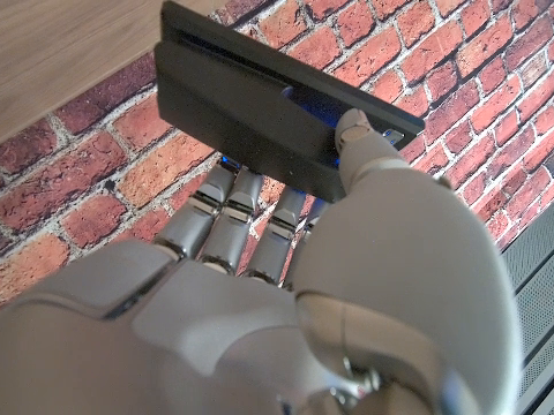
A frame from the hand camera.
> Find the real distance, not the image one, between the surface at (x=547, y=302) and the surface at (x=549, y=58).
Somewhere around 103.9cm.
> Is the surface at (x=113, y=206) nearer to the camera than the surface at (x=549, y=58), or the other way round?
It looks like the surface at (x=113, y=206) is nearer.
> Say whether the surface at (x=549, y=364) sits closer to the lens than the surface at (x=547, y=302) does.
yes
> What is the distance between the camera and the surface at (x=94, y=148)?
That's 41.4cm.
> What's the camera's distance to the surface at (x=545, y=376)?
About 96.6cm.
> How far off is the surface at (x=531, y=353) from whoever took this picture?
Maybe 103.6cm.
